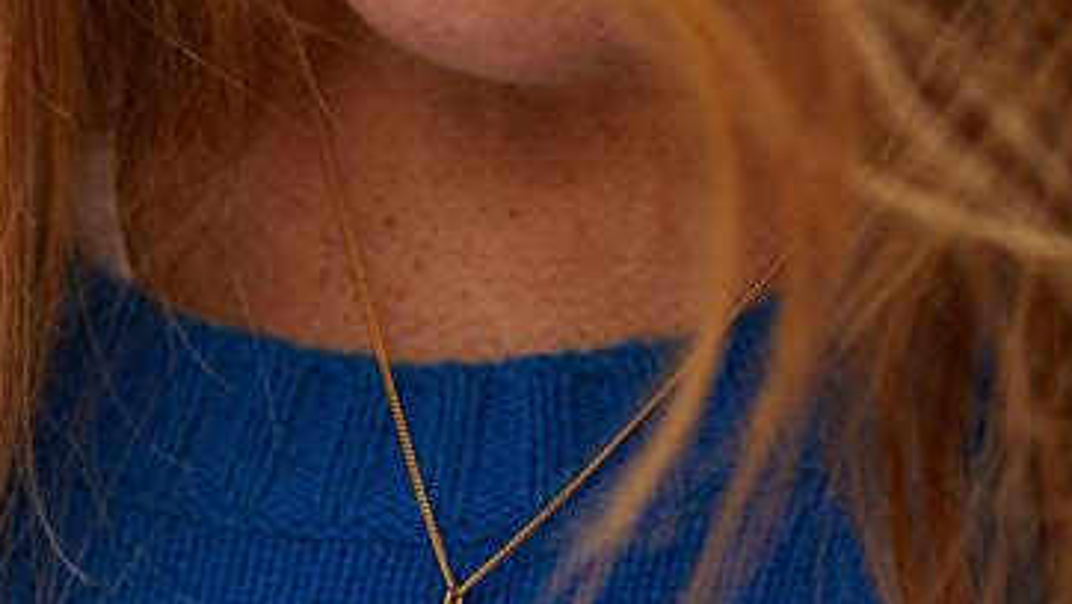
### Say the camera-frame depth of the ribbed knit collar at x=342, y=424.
67 centimetres

